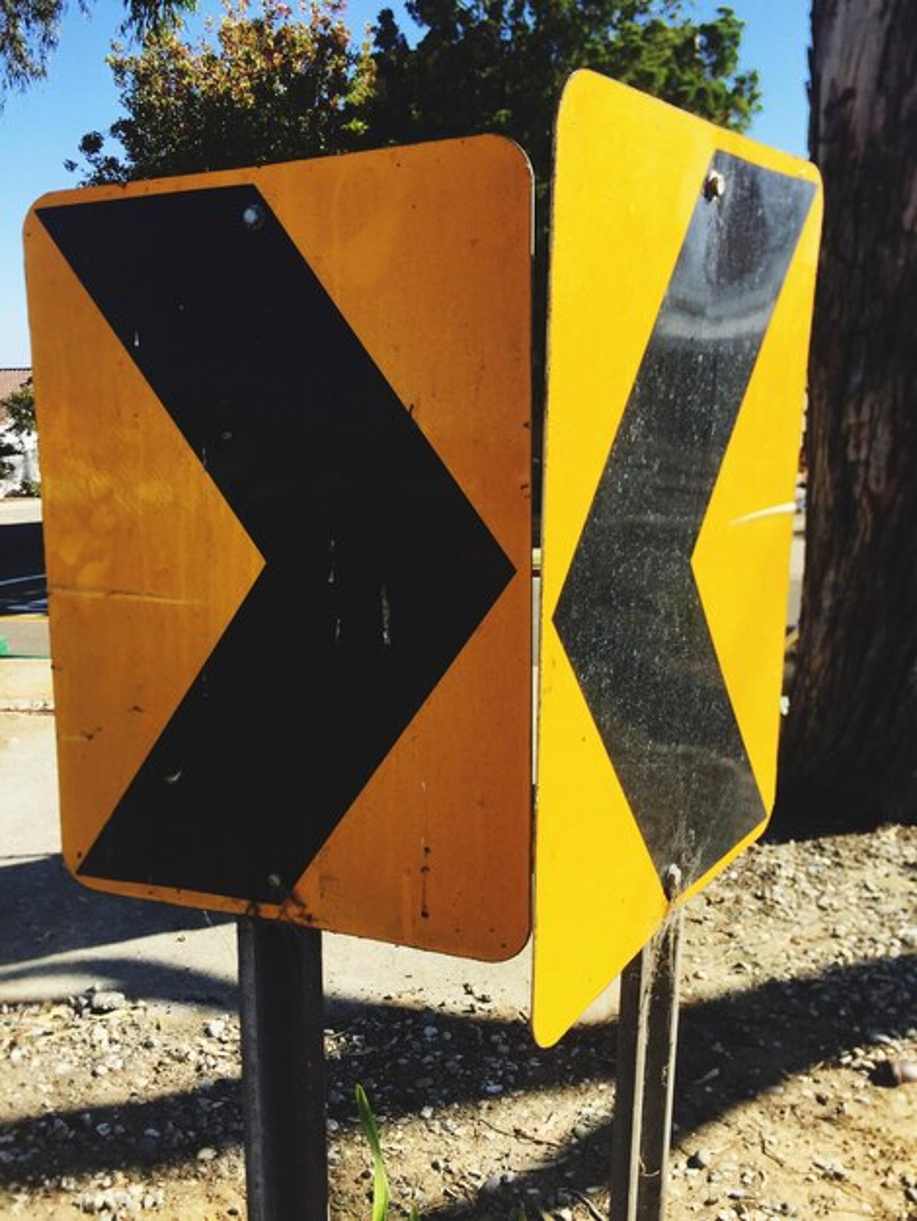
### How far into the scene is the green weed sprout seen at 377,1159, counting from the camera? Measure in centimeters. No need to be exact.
144 cm or so.

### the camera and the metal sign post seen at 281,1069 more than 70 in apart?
No

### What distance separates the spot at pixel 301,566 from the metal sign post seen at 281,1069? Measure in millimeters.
~386 mm

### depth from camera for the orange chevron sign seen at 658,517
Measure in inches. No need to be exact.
It's roughly 47 in from the lens.

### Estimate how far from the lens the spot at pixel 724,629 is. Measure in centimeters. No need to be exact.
Roughly 131 cm from the viewpoint.

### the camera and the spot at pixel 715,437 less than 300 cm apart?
Yes

